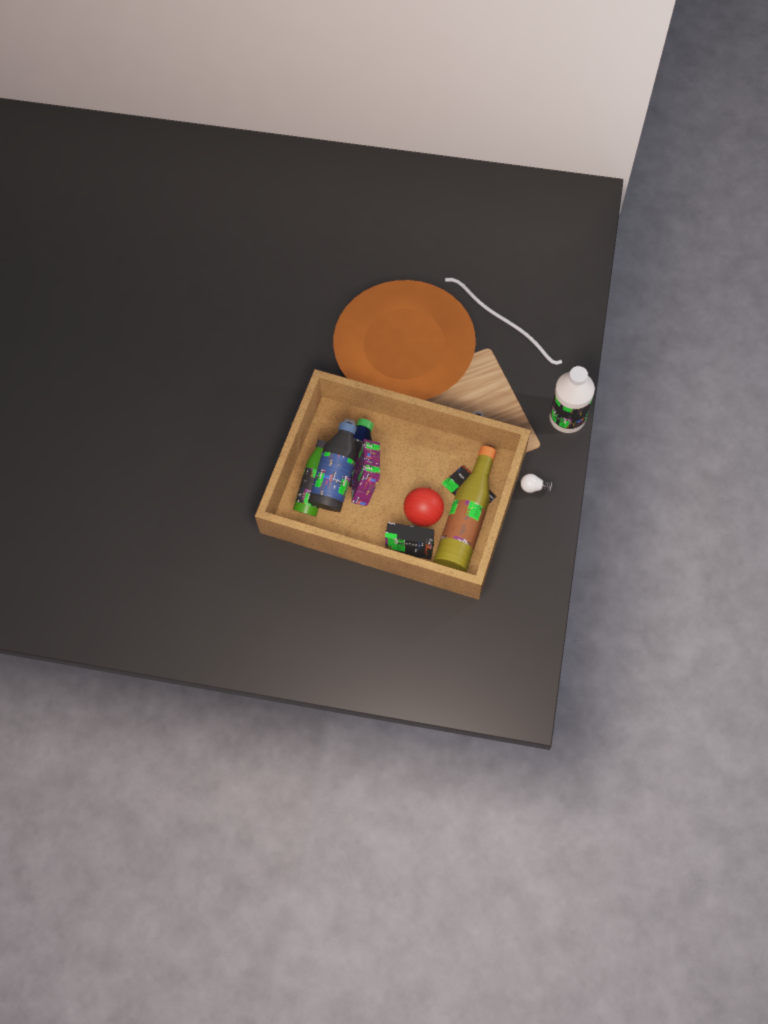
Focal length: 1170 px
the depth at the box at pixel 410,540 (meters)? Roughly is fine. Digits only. 2.0
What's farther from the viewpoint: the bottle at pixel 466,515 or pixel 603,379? pixel 603,379
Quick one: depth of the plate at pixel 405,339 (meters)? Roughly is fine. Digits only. 2.2
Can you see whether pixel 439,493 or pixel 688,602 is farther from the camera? pixel 688,602
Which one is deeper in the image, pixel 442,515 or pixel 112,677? pixel 112,677
